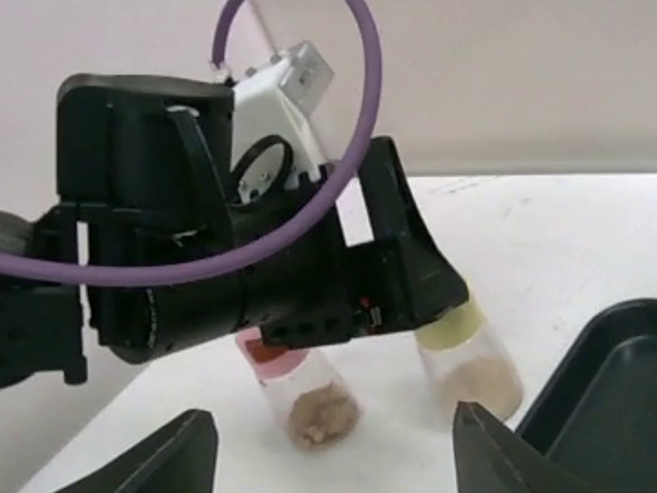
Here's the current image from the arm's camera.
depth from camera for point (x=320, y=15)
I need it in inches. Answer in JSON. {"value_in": 34.0}
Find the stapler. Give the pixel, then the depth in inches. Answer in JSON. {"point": null, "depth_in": null}
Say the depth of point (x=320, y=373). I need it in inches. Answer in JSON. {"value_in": 21.1}
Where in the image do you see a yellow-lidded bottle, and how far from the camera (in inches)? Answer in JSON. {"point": [473, 358], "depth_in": 18.3}
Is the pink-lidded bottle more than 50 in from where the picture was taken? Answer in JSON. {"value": false}
